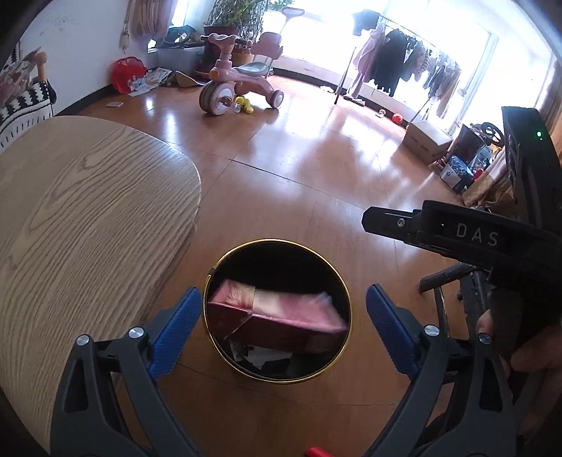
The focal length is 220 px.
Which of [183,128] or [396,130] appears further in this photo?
[396,130]

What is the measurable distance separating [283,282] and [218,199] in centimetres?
43.3

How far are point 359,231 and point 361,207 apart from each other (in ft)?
0.51

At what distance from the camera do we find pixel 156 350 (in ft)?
0.20

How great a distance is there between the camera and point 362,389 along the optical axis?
44.7 centimetres

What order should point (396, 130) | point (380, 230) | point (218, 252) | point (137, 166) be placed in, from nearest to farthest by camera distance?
point (380, 230) < point (137, 166) < point (218, 252) < point (396, 130)

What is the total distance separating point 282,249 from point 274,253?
0.02m

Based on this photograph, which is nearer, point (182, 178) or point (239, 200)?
point (182, 178)

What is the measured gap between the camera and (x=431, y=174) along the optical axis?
1579 millimetres

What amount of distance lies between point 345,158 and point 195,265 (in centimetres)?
103.1

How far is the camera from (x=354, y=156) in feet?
4.10

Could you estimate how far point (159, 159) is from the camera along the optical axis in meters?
0.18

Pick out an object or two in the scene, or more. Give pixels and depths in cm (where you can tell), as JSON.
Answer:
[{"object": "pink tricycle", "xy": [238, 88]}, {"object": "clothes rack", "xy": [404, 70], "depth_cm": 143.5}, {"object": "red bag", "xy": [129, 71]}, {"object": "red cigarette box", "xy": [277, 316]}, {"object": "rounded wooden table", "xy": [87, 229]}]

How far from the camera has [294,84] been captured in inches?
85.71

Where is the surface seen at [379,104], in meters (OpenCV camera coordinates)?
(1.339, -1.685, 2.384)

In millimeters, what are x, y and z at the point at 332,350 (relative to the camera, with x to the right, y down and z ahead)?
(87, 208, 317)

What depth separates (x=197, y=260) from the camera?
588 millimetres

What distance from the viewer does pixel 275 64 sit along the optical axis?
2334 millimetres
